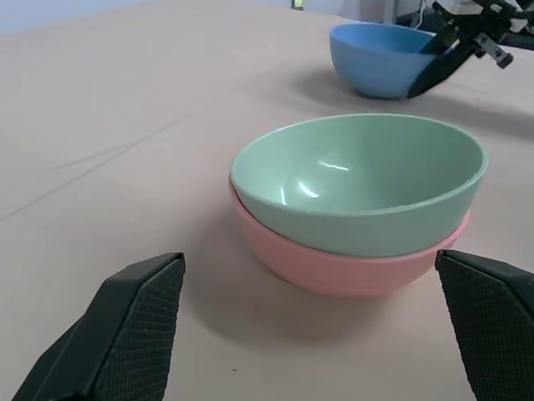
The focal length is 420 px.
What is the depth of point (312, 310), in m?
0.22
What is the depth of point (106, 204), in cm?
29.1
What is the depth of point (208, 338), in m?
0.21
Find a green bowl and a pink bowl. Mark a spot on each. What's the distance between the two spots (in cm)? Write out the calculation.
Green bowl: pixel (374, 184), depth ≈ 27.5 cm
Pink bowl: pixel (320, 272), depth ≈ 20.0 cm
Gap in the image plane ≈ 6.7 cm
Depth gap = 27.5 - 20.0 = 7.5 cm
Distance = √(gap in the image plane² + depth gap²) = √(6.7² + 7.5²) = 10.1 cm
